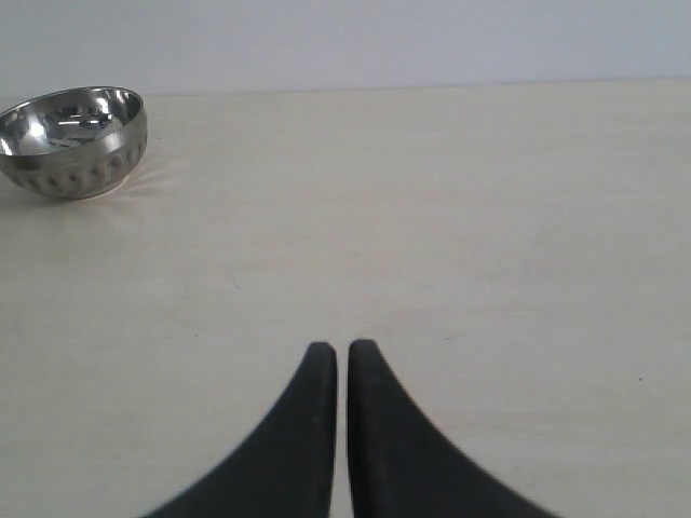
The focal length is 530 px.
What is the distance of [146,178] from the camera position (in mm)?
511

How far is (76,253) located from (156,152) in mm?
163

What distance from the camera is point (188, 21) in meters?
0.615

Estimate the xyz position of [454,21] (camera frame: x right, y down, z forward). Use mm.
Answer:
(123, -242, 598)

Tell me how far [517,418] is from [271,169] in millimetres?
320

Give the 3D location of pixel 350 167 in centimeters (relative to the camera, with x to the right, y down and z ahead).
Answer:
(0.6, -6.7, 50.6)

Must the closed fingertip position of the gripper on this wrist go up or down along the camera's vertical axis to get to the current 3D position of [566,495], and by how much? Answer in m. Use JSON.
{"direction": "down", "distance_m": 0.090}

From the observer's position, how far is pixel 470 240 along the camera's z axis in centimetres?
40.9

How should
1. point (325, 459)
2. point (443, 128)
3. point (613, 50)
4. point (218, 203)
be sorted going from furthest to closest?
point (613, 50) > point (443, 128) > point (218, 203) > point (325, 459)

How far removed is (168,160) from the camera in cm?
53.7

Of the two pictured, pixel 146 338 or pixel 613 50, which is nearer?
pixel 146 338

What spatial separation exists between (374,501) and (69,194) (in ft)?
1.538

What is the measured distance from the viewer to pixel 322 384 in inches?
3.74

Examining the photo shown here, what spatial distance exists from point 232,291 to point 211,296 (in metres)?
0.015

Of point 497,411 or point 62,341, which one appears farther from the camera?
point 62,341

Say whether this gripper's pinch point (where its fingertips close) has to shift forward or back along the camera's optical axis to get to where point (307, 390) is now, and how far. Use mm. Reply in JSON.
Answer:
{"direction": "back", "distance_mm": 28}

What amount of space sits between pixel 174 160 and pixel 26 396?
0.280m

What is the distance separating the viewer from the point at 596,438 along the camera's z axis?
276 mm

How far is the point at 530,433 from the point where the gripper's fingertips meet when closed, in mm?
200

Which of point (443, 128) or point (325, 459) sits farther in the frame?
point (443, 128)

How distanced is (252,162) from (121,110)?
128 mm

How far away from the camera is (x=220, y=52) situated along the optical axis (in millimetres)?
635

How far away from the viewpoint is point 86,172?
1.444 ft

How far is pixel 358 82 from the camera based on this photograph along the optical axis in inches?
25.53

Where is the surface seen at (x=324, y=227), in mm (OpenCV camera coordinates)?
(-16, -9, 433)

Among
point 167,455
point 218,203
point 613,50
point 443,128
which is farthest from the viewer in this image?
point 613,50

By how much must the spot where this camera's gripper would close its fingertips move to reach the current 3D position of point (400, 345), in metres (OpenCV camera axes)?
(0.035, 0.035, 0.210)
